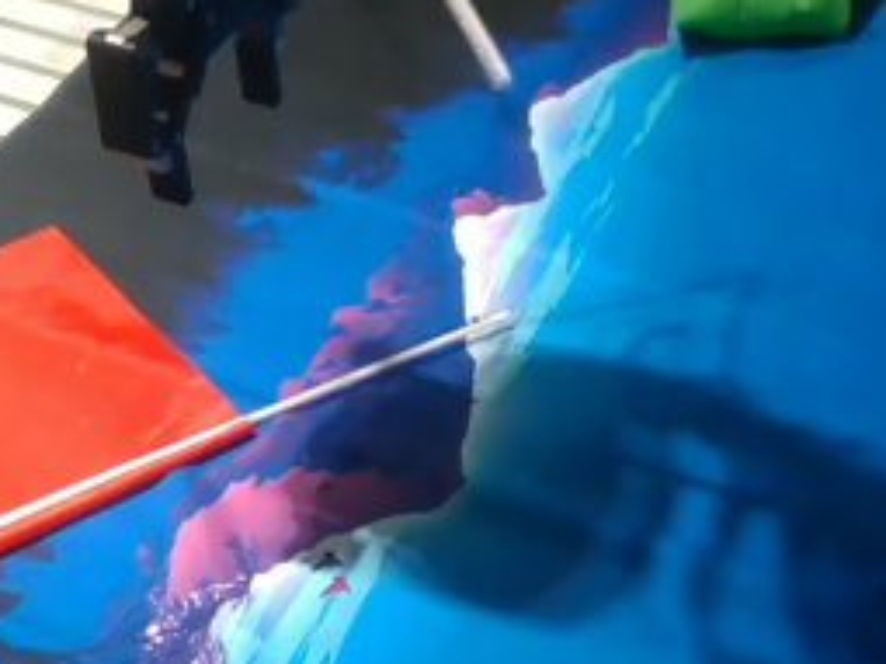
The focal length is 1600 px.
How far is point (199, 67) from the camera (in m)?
0.753
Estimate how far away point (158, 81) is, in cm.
75.5
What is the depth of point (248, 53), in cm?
83.1
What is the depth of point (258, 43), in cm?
82.4
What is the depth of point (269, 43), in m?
0.823
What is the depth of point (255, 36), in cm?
82.2
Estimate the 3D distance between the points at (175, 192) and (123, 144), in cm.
4.7
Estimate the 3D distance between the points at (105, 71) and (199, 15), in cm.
5.4
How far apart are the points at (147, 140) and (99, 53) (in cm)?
4.5
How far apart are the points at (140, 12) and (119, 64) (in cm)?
3.3
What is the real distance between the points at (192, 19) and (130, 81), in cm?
5.1
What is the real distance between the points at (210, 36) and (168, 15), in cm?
2.7
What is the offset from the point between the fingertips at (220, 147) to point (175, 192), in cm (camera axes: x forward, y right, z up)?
-3.9, -1.7, -3.0
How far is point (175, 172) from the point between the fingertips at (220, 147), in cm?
5.3
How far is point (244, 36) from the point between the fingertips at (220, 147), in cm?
5.9
